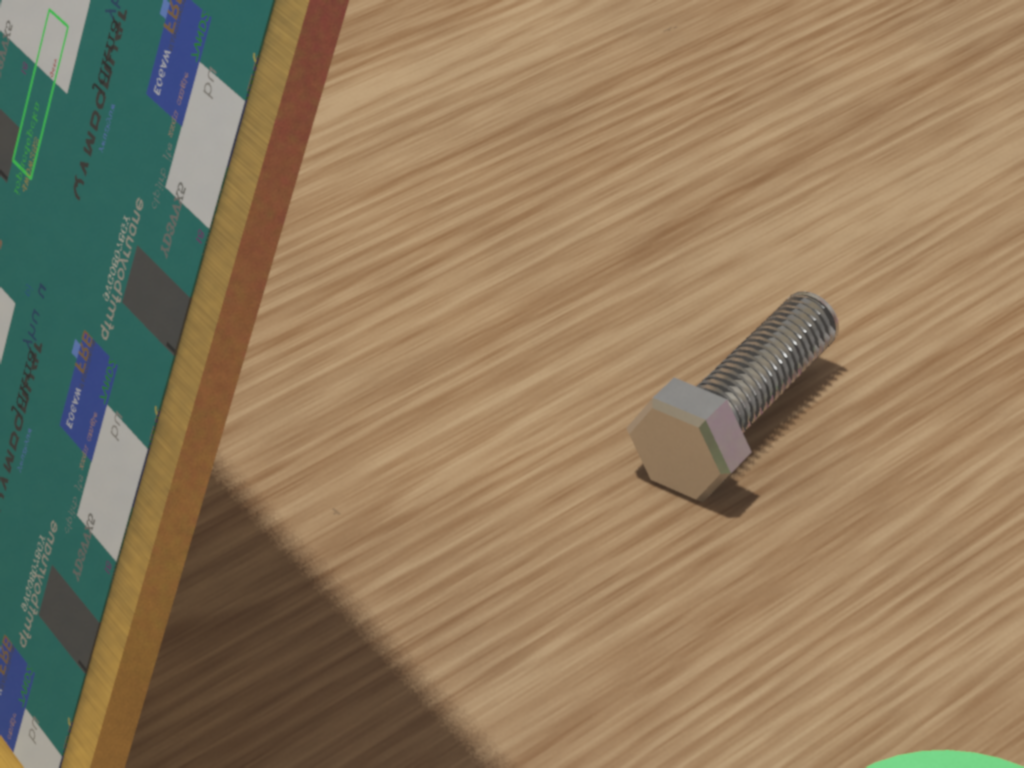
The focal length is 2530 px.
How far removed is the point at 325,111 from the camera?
2.385 feet

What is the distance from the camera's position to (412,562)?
57.7cm

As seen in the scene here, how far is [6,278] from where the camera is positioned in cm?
49.9

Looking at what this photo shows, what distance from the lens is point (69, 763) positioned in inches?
19.24

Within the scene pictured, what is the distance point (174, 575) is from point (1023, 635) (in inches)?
7.70

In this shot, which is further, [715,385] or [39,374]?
[715,385]

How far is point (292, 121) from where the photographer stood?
1.408 ft

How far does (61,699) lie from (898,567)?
0.638 feet

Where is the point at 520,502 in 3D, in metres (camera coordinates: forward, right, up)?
(0.592, 0.002, -0.028)

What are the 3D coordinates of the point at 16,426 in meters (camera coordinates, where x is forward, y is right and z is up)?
(0.498, -0.098, -0.008)

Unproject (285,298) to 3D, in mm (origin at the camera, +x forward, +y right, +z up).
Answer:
(657, -59, 22)

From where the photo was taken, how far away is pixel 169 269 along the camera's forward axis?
453 millimetres

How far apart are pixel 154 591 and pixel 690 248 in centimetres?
24.4

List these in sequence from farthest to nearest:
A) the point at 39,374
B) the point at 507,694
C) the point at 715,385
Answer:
1. the point at 715,385
2. the point at 507,694
3. the point at 39,374

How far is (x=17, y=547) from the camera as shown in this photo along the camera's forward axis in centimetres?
50.0

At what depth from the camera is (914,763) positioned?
49.8cm

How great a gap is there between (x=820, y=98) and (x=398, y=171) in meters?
0.12

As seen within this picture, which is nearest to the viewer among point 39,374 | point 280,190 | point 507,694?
point 280,190

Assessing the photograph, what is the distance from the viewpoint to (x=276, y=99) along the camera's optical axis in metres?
0.43

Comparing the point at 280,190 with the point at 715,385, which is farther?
the point at 715,385

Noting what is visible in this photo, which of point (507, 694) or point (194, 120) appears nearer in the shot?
point (194, 120)

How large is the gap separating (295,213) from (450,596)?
15.8 cm

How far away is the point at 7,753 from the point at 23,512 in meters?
0.05
